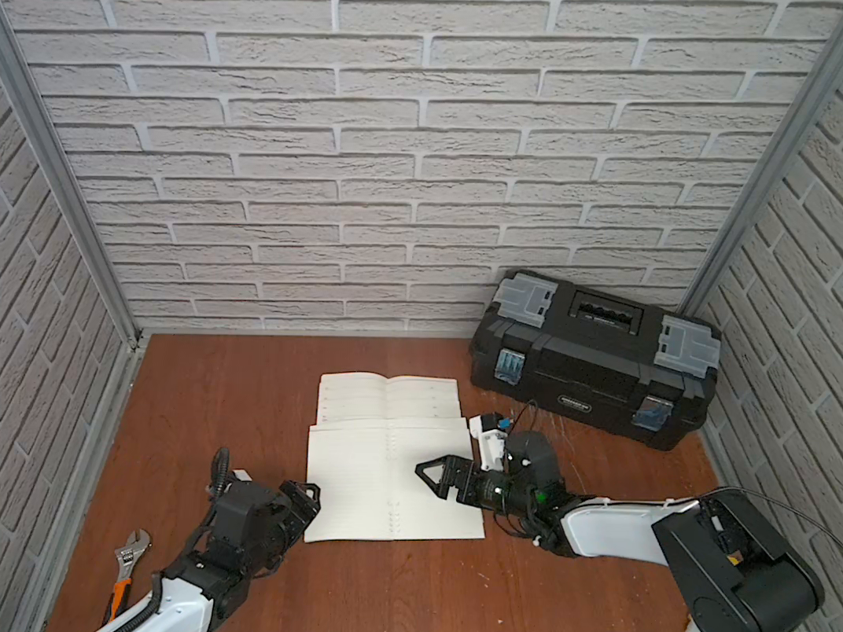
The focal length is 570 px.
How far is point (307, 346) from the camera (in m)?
1.212
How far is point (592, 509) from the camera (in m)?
0.671
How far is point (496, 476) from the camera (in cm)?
83.4
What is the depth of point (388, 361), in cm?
118.8
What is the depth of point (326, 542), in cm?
93.5
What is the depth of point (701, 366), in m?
0.940
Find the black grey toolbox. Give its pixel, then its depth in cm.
(632, 371), 95.7 cm
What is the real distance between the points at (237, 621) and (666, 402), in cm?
77.1
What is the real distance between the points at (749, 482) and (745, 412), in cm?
12.6
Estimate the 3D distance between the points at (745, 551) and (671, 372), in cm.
46.3
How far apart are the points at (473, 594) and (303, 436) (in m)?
0.405
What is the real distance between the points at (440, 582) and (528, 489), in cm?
24.9
